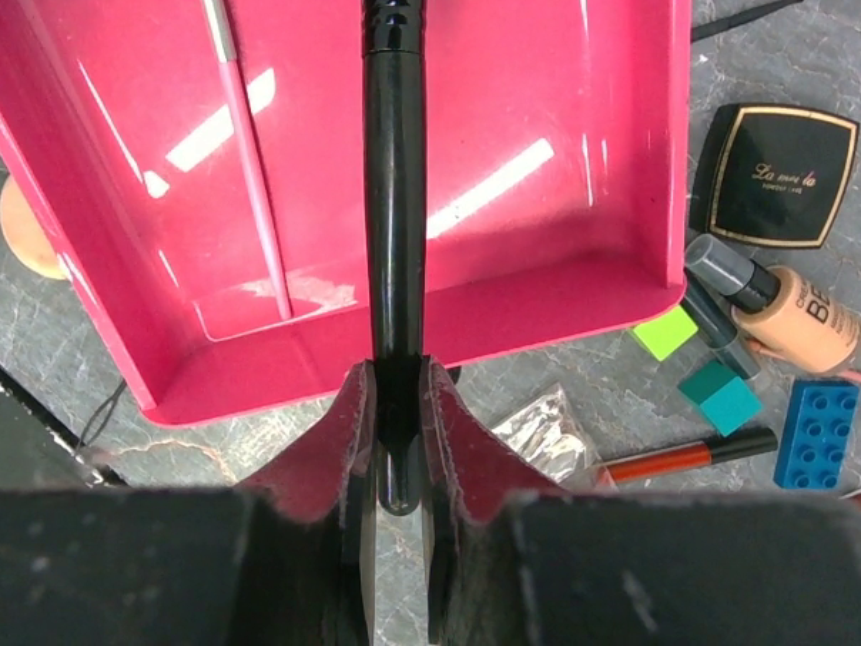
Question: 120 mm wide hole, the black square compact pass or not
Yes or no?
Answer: yes

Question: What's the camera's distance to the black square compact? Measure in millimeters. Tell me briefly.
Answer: The range from the camera to the black square compact is 288 mm.

